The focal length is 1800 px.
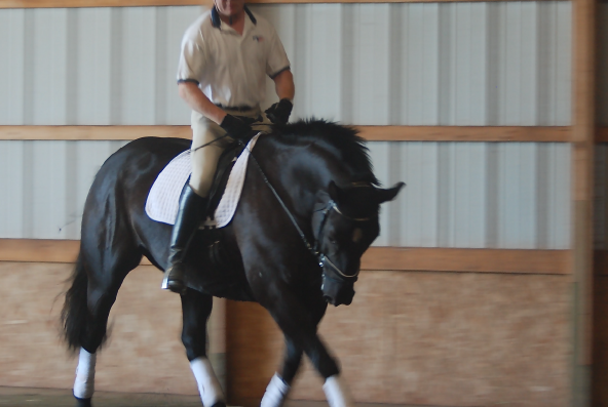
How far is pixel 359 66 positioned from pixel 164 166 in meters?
2.32

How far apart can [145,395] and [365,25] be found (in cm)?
272

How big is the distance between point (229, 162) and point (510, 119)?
9.42ft

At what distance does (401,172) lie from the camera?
36.4ft

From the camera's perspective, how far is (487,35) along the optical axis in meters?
11.0

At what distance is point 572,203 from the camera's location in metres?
10.7

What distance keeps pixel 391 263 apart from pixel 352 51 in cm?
136

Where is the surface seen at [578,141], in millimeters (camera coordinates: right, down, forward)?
(1632, -366, 10691)

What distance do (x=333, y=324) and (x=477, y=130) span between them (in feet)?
4.89

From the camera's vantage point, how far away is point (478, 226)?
36.0 feet

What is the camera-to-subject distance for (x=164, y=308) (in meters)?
11.4

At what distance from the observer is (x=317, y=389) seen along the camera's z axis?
1106 centimetres

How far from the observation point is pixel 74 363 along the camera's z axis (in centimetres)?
1169

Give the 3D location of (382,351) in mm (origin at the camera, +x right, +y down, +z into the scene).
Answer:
(483, 908, 11036)

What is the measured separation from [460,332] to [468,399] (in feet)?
1.34

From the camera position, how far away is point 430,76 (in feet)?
36.4

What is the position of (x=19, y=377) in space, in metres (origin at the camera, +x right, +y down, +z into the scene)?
(-1.86, 1.14, 11.72)

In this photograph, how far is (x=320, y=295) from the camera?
8274mm
